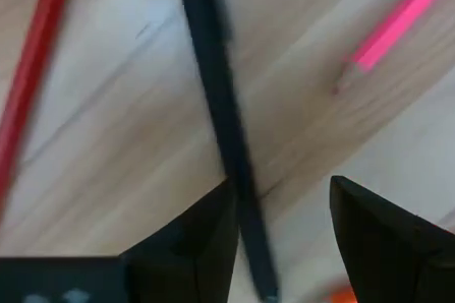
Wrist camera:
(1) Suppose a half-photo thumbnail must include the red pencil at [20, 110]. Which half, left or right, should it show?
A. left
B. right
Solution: A
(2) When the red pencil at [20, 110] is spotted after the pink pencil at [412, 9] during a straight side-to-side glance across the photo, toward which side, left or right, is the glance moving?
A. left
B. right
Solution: A
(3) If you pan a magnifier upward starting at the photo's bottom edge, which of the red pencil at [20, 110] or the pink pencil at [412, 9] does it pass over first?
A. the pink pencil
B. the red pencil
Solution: B
